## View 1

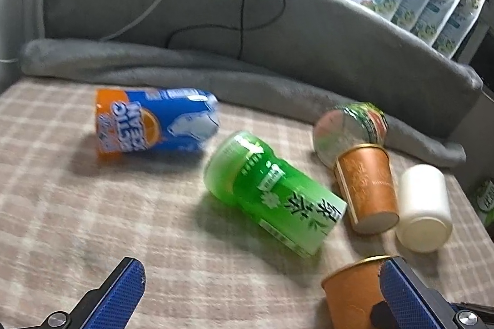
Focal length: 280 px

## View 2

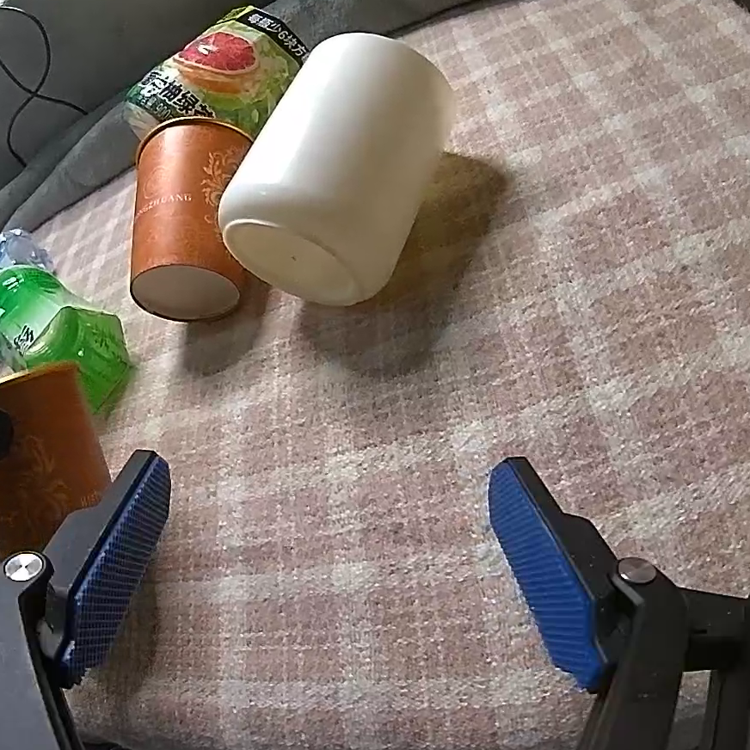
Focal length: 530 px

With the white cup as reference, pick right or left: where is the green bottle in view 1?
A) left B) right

A

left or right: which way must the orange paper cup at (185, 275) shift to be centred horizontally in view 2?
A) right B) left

A

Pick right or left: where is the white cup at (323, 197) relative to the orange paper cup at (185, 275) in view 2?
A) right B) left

A

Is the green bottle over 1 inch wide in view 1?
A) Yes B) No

A

